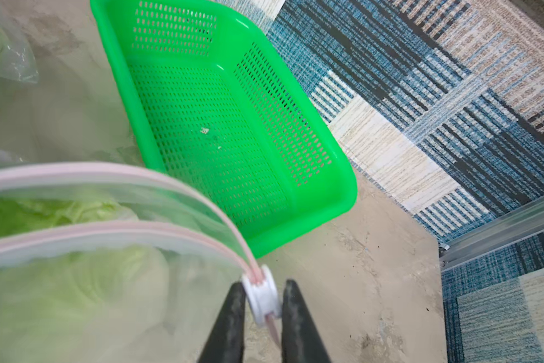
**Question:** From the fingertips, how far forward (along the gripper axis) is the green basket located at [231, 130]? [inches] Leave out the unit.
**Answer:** 14.3

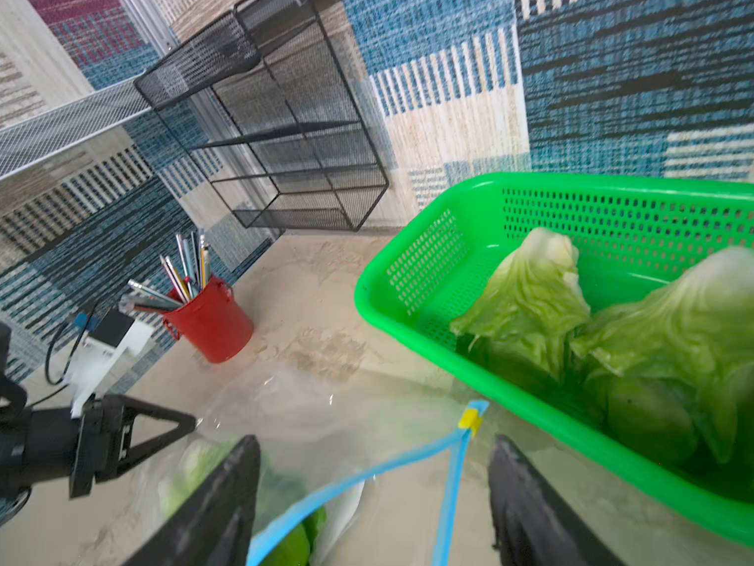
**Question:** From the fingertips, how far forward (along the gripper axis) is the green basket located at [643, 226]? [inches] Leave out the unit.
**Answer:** 10.5

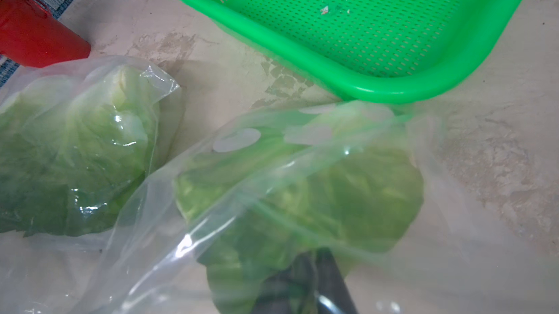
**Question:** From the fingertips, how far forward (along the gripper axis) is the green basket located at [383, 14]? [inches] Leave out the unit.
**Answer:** 10.7

